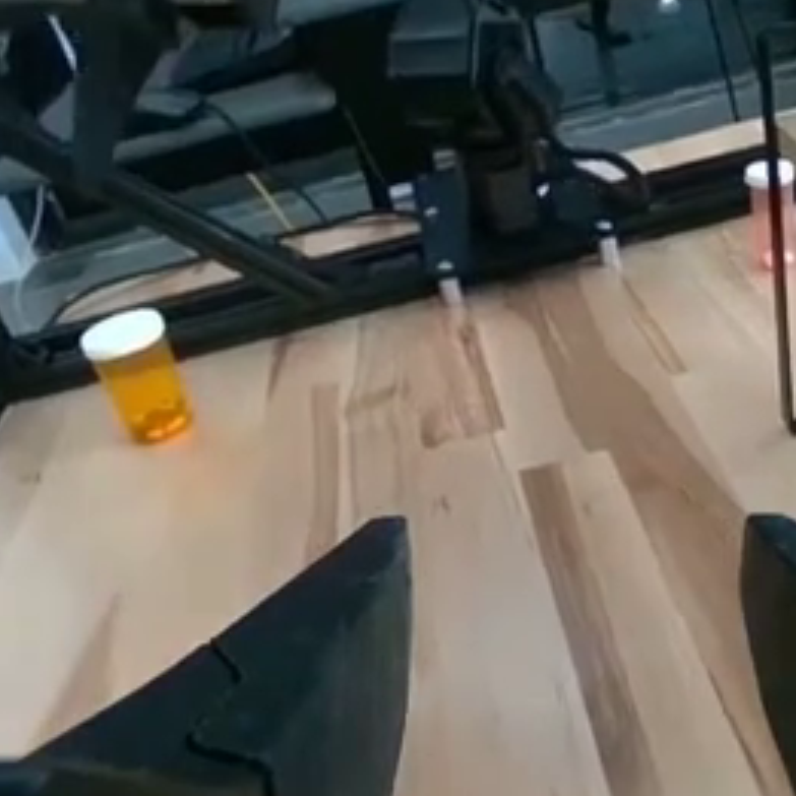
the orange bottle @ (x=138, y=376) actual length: 7.7cm
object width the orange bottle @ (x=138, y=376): 4.4cm
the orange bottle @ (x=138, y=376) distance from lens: 56.0cm
